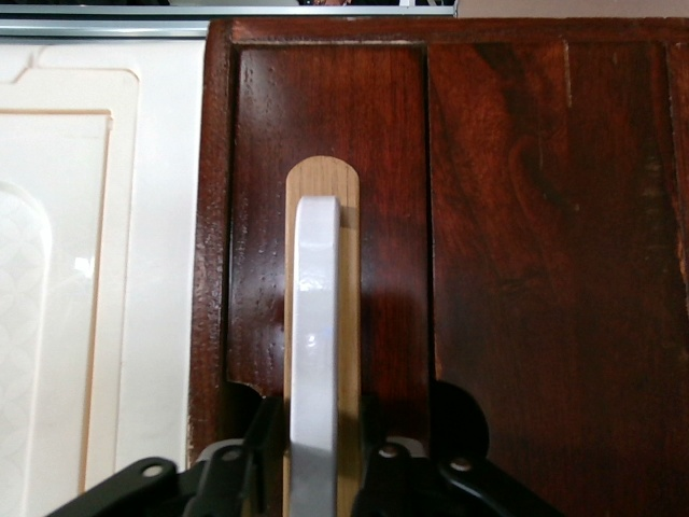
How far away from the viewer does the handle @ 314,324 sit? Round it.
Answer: 14 centimeters
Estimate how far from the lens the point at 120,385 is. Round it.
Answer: 17 centimeters
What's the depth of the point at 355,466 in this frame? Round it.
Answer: 14 centimeters
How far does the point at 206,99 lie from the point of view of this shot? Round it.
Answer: 18 centimeters
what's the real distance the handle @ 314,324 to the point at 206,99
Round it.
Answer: 11 centimeters
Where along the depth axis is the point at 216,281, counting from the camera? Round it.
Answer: 17 centimeters
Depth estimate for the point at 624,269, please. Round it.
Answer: 16 centimeters
